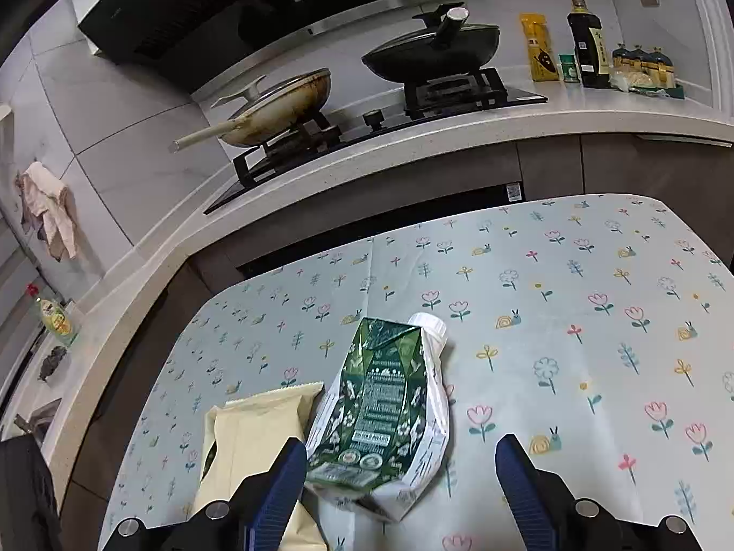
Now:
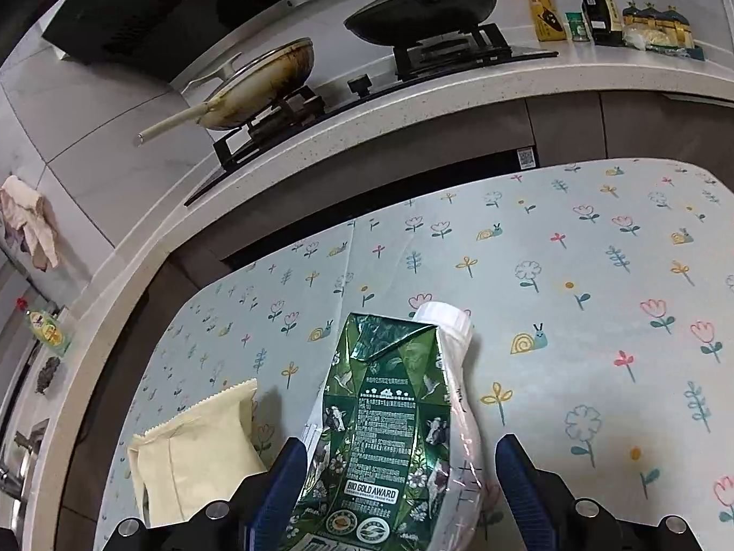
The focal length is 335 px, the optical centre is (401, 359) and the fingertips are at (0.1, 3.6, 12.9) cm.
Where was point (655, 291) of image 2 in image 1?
[600, 289]
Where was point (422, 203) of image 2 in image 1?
[429, 227]
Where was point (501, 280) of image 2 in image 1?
[489, 282]
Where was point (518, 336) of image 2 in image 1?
[501, 317]
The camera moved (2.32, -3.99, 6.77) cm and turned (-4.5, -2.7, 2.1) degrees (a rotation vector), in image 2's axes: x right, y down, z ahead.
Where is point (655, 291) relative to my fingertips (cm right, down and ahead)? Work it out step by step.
Same point in image 1: (600, 289)
Lens distortion: large, but it mostly cancels out here
Corrected for the turn = (600, 289) rotated by (4.5, 2.7, -2.1) degrees = (623, 250)
Disparity in y = 250 - 291 = -41 px
Pixels from centre = 250 - 359 = -109 px
Depth = (focal length · move down - pixels from centre · move ahead) / disparity = (335 · (-3.99) - (-109) · 6.77) / (-41) = (-1336.65 - (-737.93)) / (-41) = -598.72 / (-41) = 14.6 cm
Right of the camera ≈ 14.4 cm
Down from the camera ≈ -3.8 cm
From the fingertips = (right, down, depth) - fingertips = (14.4, -3.8, 14.6) - (0.1, 3.6, 12.9) = (14.3, -7.4, 1.7) cm
Between the fingers? no
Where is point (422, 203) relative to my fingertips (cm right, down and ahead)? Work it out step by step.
Same point in image 1: (429, 227)
Lens distortion: small
Corrected for the turn = (429, 227) rotated by (4.5, 2.7, -2.1) degrees = (441, 194)
Disparity in x = 441 - 422 = 19 px
Pixels from centre = 441 - 401 = 40 px
Depth = (focal length · move right - pixels from centre · move ahead) / disparity = (335 · 2.32 - 40 · 6.77) / 19 = (777.2 - 270.8) / 19 = 506.4 / 19 = 26.7 cm
Right of the camera ≈ 1.8 cm
Down from the camera ≈ -13.5 cm
From the fingertips = (right, down, depth) - fingertips = (1.8, -13.5, 26.7) - (0.1, 3.6, 12.9) = (1.7, -17.1, 13.8) cm
Between the fingers? no
